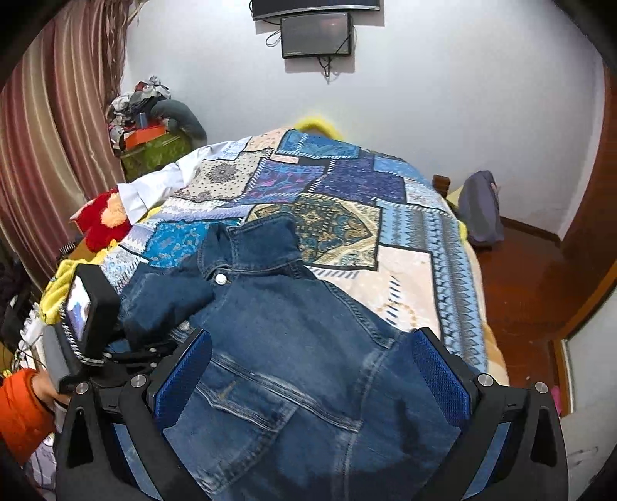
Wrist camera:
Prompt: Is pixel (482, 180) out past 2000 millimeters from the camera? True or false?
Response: false

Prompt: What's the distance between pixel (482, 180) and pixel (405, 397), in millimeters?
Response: 1470 millimeters

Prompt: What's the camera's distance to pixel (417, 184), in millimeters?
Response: 555 millimeters

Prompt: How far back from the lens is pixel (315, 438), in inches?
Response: 6.7 inches

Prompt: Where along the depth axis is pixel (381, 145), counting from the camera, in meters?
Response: 1.336 meters

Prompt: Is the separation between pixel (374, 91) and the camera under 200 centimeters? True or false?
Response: true

